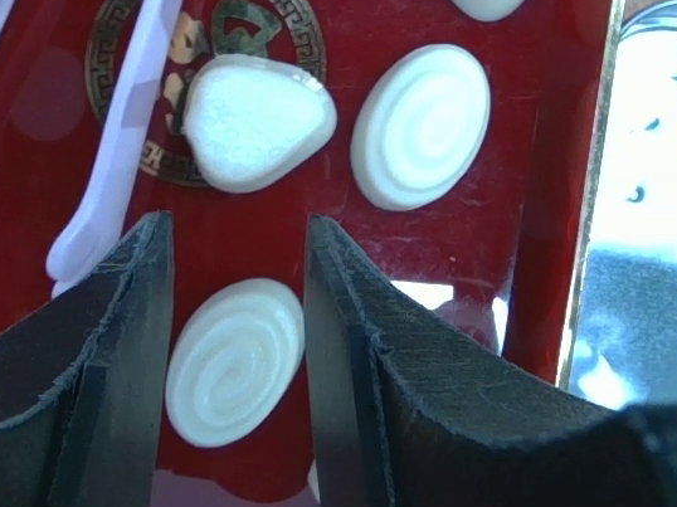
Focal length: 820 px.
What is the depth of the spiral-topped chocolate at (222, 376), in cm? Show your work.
True span ≈ 4.0 cm
Edge pixels: (183, 439), (283, 283)
Span in the image = √((283 - 183)² + (439 - 283)²) = 185 px
Distance from the camera = focal length × true span / span in the image = 820 × 4.0 / 185 = 17.7 cm
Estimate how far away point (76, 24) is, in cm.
19.0
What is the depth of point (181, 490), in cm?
18.7
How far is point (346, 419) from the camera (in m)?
0.085
